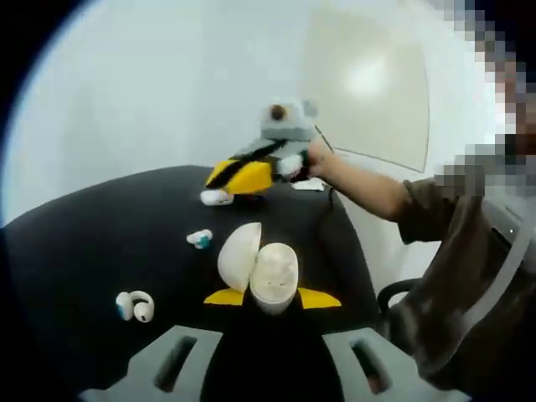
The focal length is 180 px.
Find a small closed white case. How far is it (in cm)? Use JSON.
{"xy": [214, 198], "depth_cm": 28.7}
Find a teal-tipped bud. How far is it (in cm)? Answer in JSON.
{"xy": [202, 240], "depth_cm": 16.9}
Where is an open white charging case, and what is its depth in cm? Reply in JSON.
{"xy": [264, 270], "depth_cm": 10.2}
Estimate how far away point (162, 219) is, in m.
0.220
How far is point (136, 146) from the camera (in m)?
0.469
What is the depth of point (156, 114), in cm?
50.4
